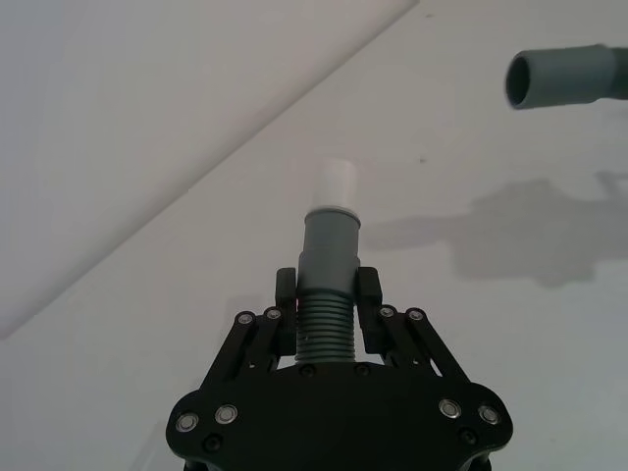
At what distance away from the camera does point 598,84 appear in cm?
16.9

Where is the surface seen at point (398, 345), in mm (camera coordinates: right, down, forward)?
(29, 37, 133)

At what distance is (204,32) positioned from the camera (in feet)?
1.016

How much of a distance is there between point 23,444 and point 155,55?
0.854 ft

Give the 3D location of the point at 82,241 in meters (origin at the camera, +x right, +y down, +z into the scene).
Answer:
(-0.180, 0.004, 0.299)

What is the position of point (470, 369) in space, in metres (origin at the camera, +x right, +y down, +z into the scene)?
(0.085, 0.071, 0.206)

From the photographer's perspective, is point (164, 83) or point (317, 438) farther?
point (164, 83)

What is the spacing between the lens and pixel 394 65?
425 mm

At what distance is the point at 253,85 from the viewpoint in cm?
37.5

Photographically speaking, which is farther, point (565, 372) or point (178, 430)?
point (565, 372)

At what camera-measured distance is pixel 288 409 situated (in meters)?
0.099

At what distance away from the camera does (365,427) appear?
0.095 meters

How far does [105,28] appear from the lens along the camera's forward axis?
0.824 feet

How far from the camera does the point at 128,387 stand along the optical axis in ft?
0.697

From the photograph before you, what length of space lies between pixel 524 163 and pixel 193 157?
0.283 metres

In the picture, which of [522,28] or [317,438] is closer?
[317,438]

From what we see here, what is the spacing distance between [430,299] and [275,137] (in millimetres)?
200

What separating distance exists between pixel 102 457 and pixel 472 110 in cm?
38.4

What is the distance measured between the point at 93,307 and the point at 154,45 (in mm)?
192

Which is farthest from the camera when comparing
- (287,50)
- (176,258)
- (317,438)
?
(287,50)

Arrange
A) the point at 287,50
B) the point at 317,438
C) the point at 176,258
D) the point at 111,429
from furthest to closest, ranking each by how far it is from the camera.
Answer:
1. the point at 287,50
2. the point at 176,258
3. the point at 111,429
4. the point at 317,438

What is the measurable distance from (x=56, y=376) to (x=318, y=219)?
0.183 m

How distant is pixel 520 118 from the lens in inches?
13.84
